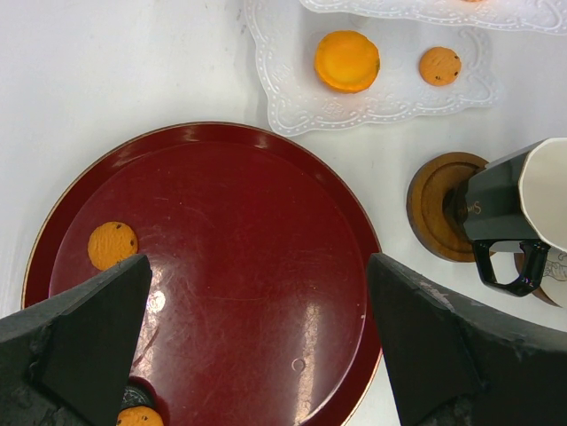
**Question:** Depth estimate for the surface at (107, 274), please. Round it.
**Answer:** 12 cm from the camera.

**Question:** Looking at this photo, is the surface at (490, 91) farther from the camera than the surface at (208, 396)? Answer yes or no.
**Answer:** Yes.

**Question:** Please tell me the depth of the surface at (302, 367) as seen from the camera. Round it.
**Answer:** About 34 cm from the camera.

